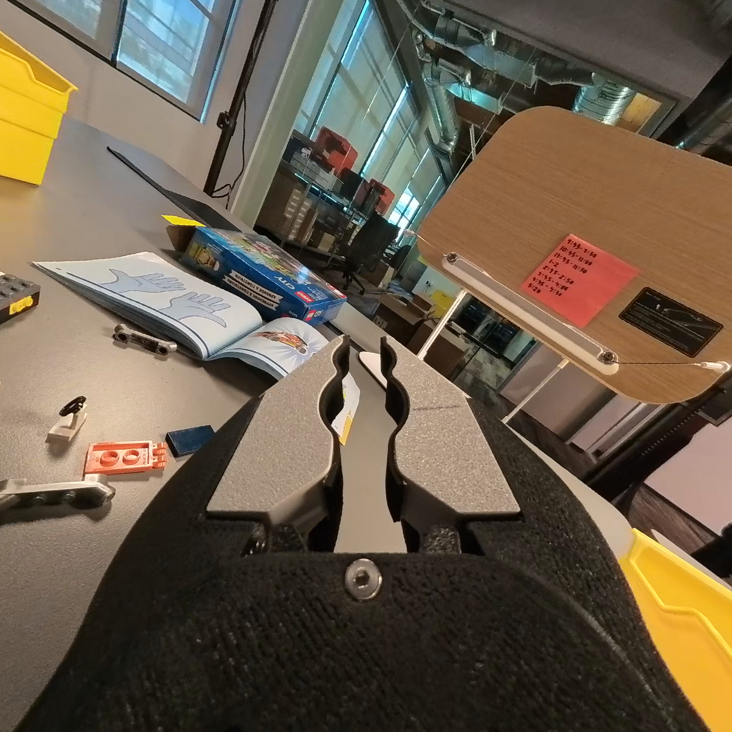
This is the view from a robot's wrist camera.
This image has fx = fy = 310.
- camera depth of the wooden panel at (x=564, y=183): 14in
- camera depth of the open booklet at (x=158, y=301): 10in
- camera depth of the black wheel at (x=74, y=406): 5in
